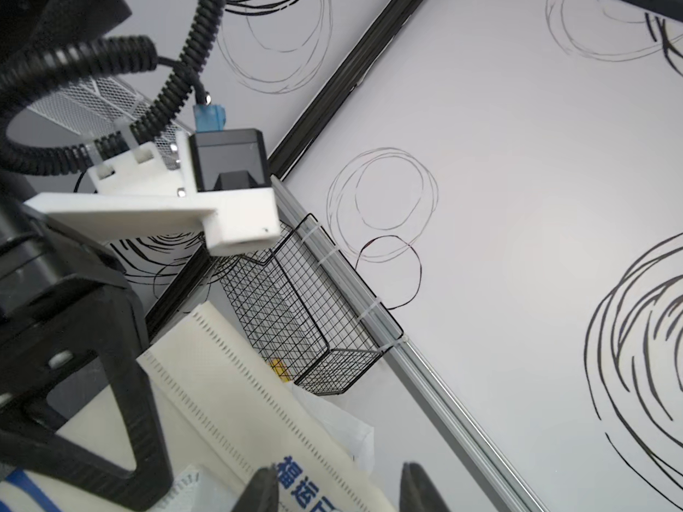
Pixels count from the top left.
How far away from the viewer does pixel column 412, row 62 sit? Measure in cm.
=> 67
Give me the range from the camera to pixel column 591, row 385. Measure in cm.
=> 43
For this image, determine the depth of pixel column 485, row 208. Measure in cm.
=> 54
